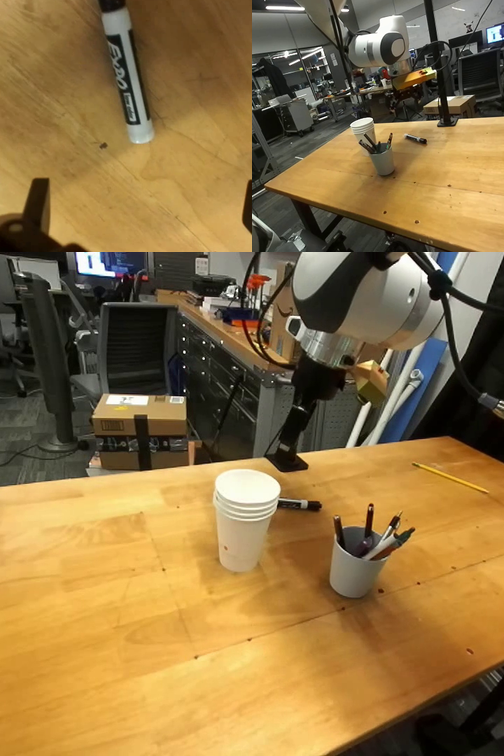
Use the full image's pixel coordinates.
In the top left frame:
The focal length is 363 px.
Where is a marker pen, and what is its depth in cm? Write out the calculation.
Pixel: (125, 71)
Opposite edges: (110, 54), (135, 49)
Apparent span = sqrt((135 - 110)**2 + (54 - 49)**2) = 25 px
Real span ~ 1.6 cm
Distance from the camera = focal length * real span / apparent span = 363 * 1.6 / 25 = 23.2 cm
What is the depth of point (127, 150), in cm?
28.3
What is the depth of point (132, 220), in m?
0.322
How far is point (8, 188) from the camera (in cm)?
30.5
